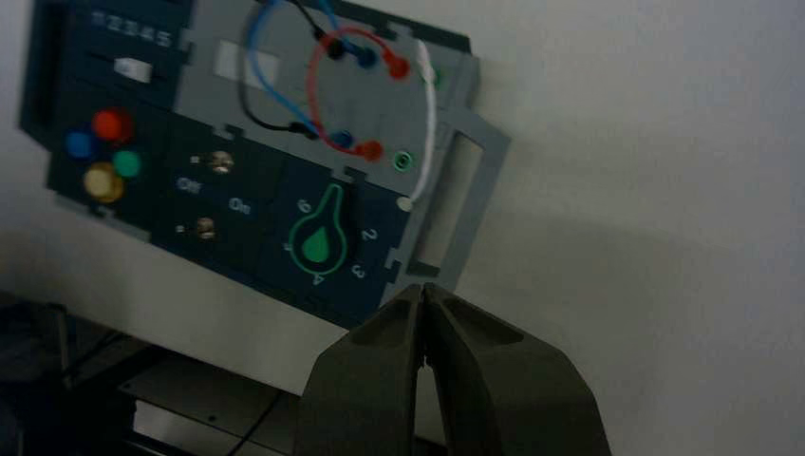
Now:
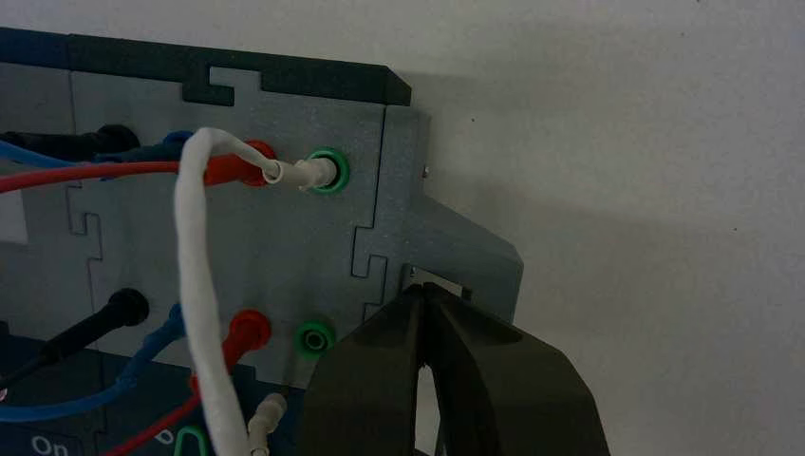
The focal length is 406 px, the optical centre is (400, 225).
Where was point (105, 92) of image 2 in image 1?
[332, 34]
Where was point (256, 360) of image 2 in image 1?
[369, 169]
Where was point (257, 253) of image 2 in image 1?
[384, 112]
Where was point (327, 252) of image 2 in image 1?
[416, 112]
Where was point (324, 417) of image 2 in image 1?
on the gripper
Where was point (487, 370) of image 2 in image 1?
on the gripper
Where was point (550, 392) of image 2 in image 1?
on the gripper
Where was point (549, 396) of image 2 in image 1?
on the gripper
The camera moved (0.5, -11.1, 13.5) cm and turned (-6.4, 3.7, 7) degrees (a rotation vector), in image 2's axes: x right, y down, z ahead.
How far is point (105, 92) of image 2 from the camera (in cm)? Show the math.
In image 1: (332, 34)
Lens distortion: small
With the camera's turn undone = (332, 34) rotated by (6.4, -3.7, -7) degrees = (272, -16)
Disparity in x = 272 - 105 = 167 px
Pixels from centre = 272 - 400 = -128 px
Depth = (focal length * move right - pixels from centre * move ahead) / disparity = (406 * 0.5 - (-128) * 13.5) / 167 = (203 - (-1728)) / 167 = 1931 / 167 = 11.6 cm
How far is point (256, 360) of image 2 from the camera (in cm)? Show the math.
In image 1: (369, 169)
Lens distortion: small
With the camera's turn undone = (369, 169) rotated by (6.4, -3.7, -7) degrees = (332, 127)
Disparity in y = 127 - 360 = -233 px
Pixels from centre = 127 - 225 = -98 px
Depth = (focal length * move down - pixels from centre * move ahead) / disparity = (406 * (-11.1) - (-98) * 13.5) / (-233) = (-4506.6 - (-1323)) / (-233) = -3183.6 / (-233) = 13.7 cm
